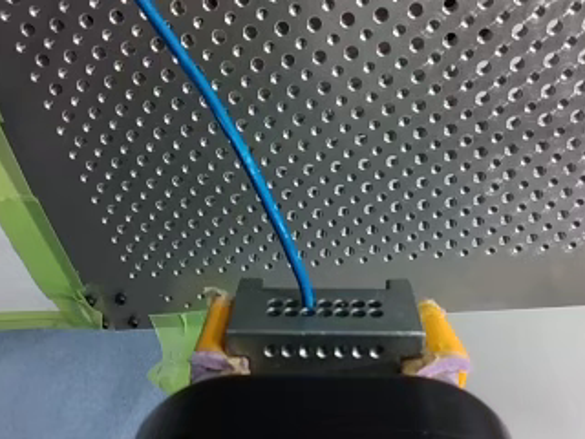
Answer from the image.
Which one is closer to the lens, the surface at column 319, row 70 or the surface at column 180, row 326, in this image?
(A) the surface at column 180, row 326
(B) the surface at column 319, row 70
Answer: B
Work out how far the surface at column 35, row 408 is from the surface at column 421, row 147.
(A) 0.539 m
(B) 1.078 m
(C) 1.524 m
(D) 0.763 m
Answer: A
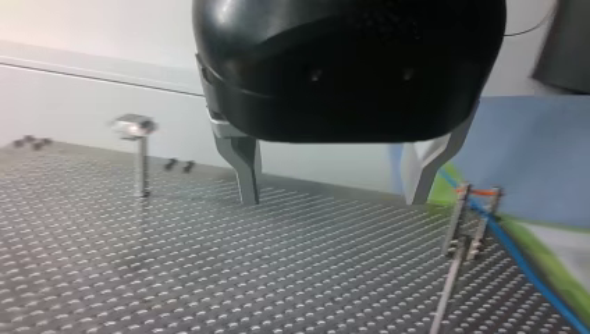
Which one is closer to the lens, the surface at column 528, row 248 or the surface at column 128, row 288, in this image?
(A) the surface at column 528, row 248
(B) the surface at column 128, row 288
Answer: B
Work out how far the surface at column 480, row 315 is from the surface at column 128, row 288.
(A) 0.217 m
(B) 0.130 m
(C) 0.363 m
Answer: C
